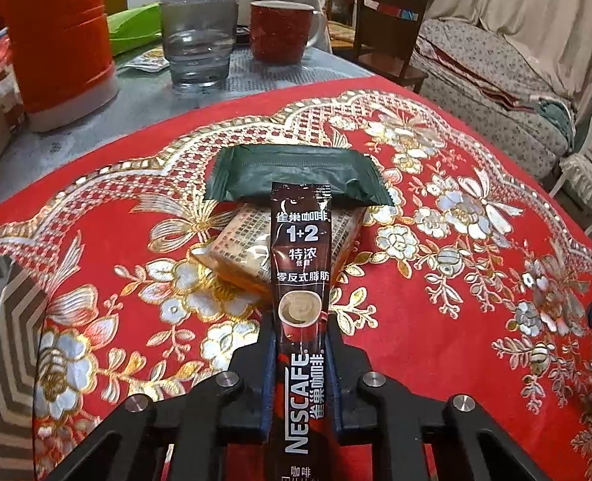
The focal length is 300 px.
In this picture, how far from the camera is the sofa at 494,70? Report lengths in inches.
Around 74.3in.
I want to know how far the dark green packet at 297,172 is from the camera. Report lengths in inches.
That's 6.1in.
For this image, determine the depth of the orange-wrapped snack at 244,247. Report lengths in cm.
13.3cm, roughly.
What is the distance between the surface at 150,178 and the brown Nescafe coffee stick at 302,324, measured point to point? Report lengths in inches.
Roughly 5.9in.
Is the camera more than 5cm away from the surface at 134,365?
Yes
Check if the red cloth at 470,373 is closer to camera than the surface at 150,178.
Yes
